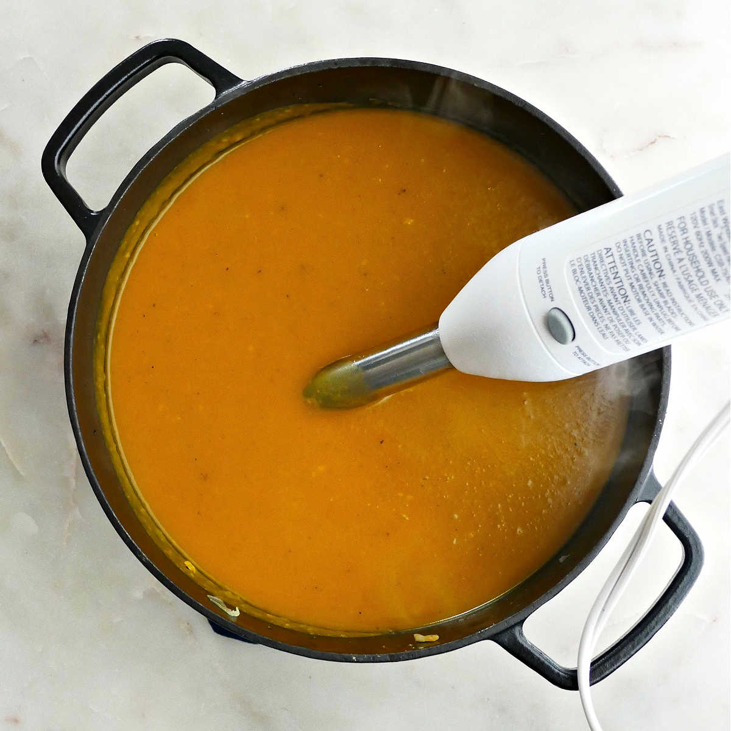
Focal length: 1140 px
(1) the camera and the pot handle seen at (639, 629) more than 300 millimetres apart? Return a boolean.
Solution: True
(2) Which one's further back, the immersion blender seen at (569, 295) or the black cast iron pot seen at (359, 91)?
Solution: The black cast iron pot, it's more distant.
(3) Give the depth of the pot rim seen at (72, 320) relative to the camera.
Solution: The pot rim seen at (72, 320) sits about 553 millimetres away.
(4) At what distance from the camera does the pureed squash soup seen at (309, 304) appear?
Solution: The depth is 602 millimetres.
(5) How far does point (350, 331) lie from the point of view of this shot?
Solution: Roughly 604 millimetres.
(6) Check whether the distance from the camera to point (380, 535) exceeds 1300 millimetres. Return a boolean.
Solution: False
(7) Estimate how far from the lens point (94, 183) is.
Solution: About 627 millimetres.
